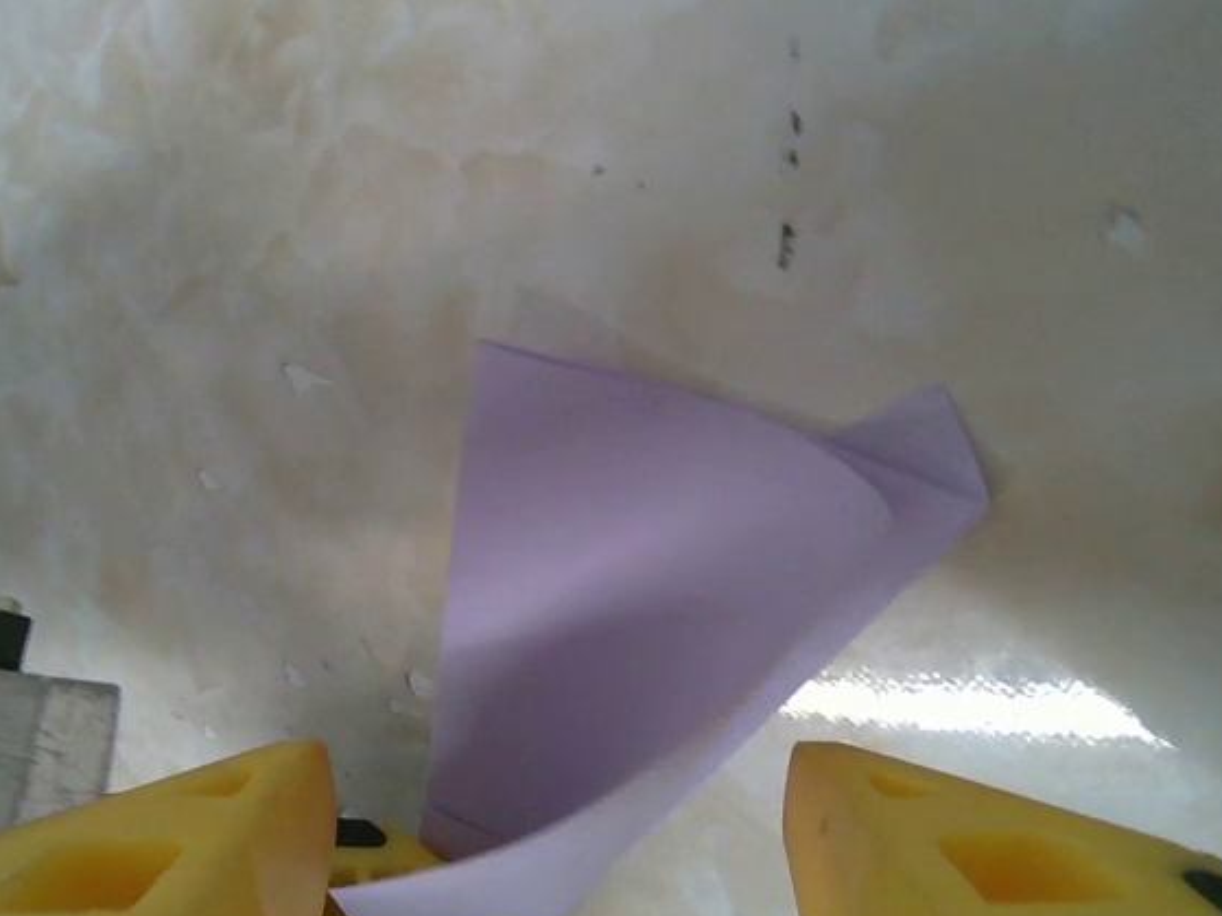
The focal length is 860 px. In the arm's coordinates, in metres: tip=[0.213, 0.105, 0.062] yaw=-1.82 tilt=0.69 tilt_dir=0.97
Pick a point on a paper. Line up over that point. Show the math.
Paper: pixel (670, 554)
Going straight down, the gripper lands at: (760, 630)
Error right in the picture ~ -0.016 m
Error up in the picture ~ 0.009 m
Picture right, in the arm's axes = (cos(yaw), sin(yaw)) = (cos(-1.82), sin(-1.82)) = (-0.247, -0.969)
Picture up, in the arm's axes = (-sin(yaw), cos(yaw)) = (0.969, -0.247)
Move = error right * picture right + error up * picture up = -0.016 * (-0.247, -0.969) + 0.009 * (0.969, -0.247) = (0.013, 0.013) m
Goal = tip + move = (0.213, 0.105) + (0.013, 0.013) = (0.226, 0.118) m
Distance to move = sqrt(0.013**2 + 0.013**2) = 0.018 m
Already lined up (within 0.02 m)? 0.018 < 0.02, so yes
